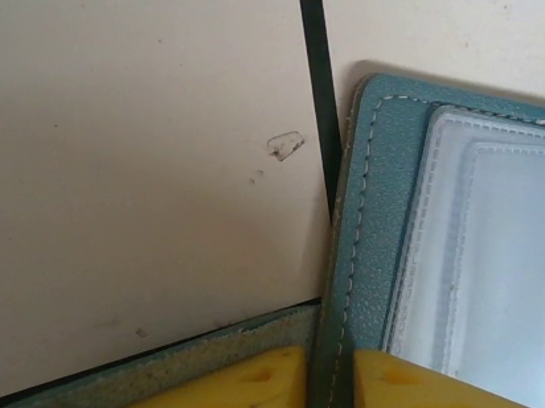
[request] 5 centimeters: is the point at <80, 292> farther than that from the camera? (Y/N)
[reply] Y
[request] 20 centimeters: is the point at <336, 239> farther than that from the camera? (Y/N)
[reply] N
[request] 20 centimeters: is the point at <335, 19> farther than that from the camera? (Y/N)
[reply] N
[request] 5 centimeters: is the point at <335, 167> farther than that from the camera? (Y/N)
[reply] Y
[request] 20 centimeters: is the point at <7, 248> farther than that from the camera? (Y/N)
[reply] N
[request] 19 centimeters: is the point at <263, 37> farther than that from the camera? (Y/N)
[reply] N
